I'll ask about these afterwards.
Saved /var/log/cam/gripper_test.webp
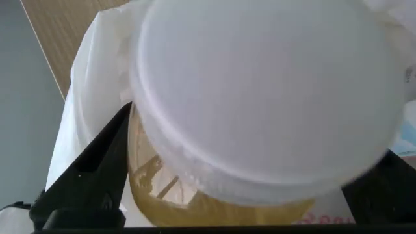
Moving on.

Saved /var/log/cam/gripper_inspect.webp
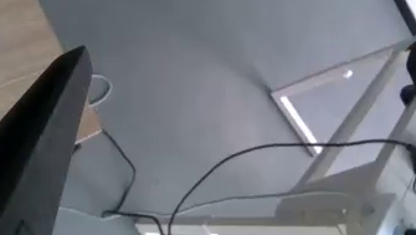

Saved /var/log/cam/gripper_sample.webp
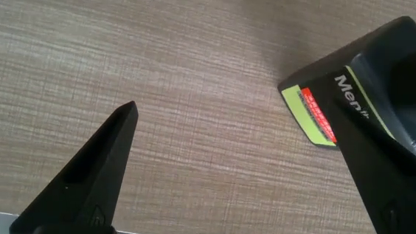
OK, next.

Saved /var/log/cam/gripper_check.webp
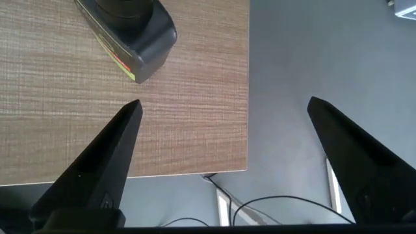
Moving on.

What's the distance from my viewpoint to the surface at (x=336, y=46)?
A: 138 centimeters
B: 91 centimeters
A
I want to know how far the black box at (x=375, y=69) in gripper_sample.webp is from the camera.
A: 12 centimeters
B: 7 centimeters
A
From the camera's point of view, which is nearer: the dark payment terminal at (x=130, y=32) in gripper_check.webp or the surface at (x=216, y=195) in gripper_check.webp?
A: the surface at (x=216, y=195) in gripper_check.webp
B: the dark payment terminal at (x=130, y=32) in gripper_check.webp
B
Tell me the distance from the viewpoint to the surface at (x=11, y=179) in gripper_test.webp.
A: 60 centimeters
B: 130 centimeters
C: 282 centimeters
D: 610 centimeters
A
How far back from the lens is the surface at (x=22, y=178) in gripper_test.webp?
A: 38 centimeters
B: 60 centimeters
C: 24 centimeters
B
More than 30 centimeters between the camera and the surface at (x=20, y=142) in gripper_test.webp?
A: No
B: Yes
B
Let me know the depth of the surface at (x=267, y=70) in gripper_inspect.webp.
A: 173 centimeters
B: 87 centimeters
A
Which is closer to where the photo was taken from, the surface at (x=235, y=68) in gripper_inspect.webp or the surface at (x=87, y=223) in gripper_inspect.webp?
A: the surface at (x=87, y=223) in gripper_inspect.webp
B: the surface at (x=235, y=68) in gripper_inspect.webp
A
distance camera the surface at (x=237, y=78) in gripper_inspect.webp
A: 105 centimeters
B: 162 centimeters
B
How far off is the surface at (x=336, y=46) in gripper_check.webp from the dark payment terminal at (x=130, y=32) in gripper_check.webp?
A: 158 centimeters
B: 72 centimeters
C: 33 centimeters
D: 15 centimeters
A
